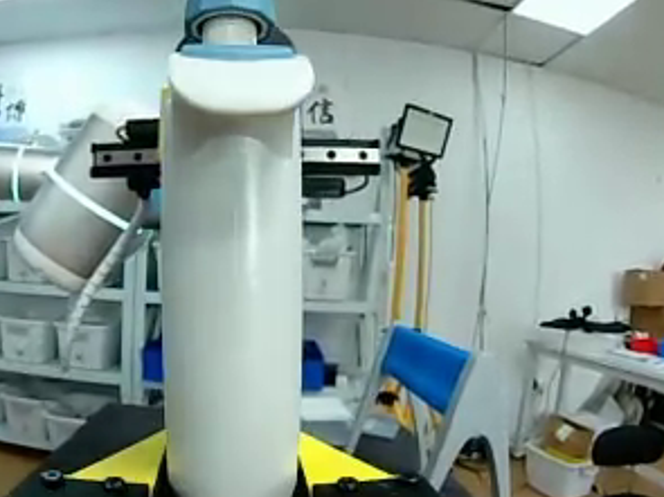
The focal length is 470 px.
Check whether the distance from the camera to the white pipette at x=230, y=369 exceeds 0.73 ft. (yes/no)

no

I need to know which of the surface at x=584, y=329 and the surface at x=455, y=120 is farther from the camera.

the surface at x=455, y=120

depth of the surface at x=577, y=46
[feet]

~9.0 ft

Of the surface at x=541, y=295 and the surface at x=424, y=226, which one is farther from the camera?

the surface at x=541, y=295

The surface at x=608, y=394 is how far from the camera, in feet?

~9.4 ft

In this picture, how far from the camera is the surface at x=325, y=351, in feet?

~9.0 ft

